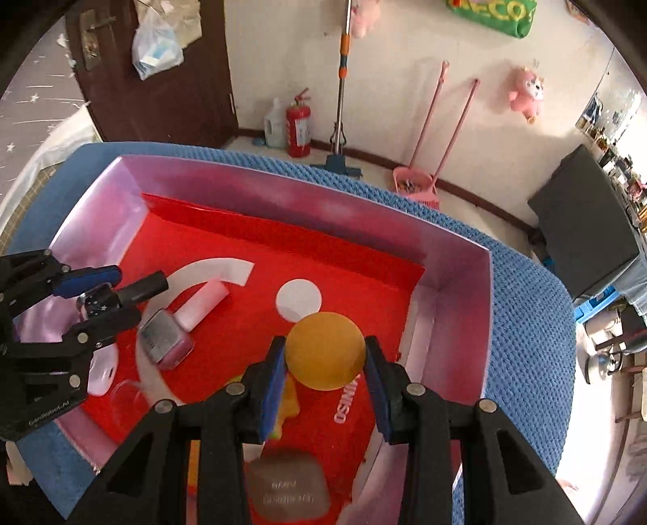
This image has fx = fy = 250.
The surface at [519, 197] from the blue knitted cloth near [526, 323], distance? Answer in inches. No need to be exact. Approximately 52 inches.
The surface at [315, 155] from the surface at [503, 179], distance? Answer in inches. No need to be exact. Approximately 41 inches.
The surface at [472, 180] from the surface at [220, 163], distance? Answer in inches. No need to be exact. Approximately 53 inches.
